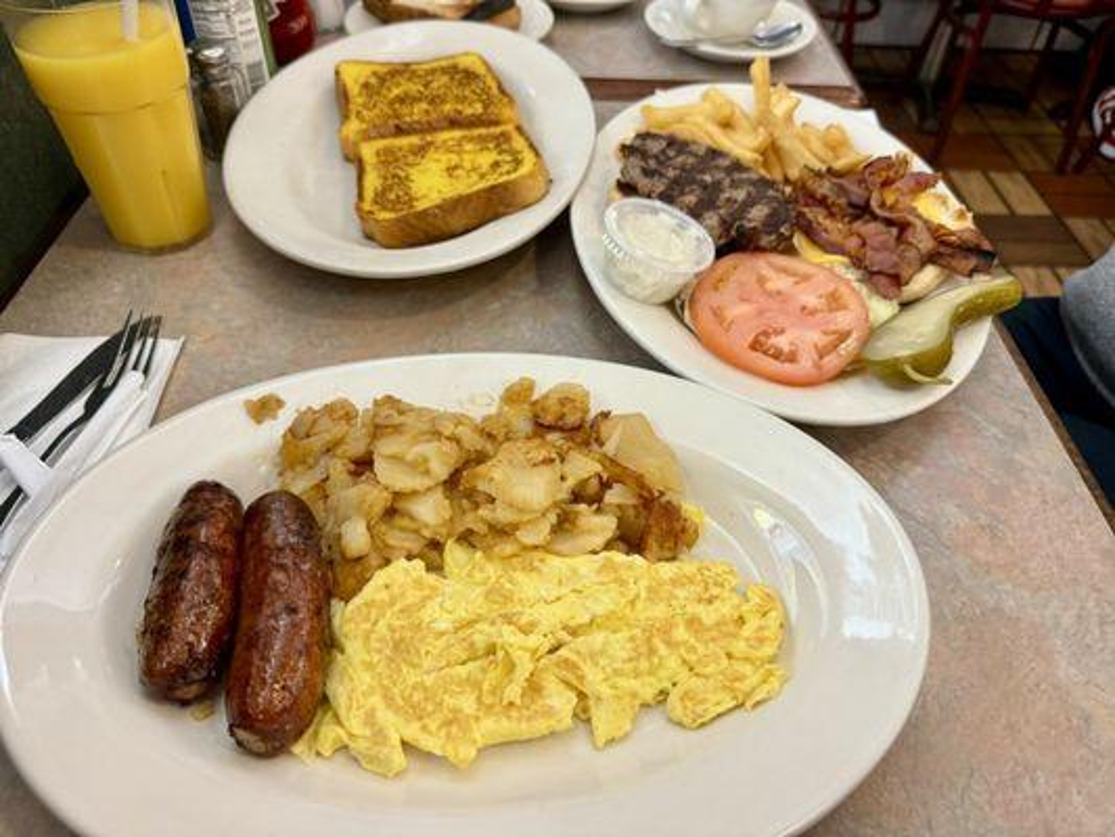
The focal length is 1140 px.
Seen from the camera, the french toast slice @ (444, 183) lies at a depth of 62.4 centimeters.
In this image, the depth of the white dinner plate @ (691, 352) is roughly 54.0 centimeters.
The picture puts the sausage link @ (279, 626) at a depth of 41.1 centimeters.
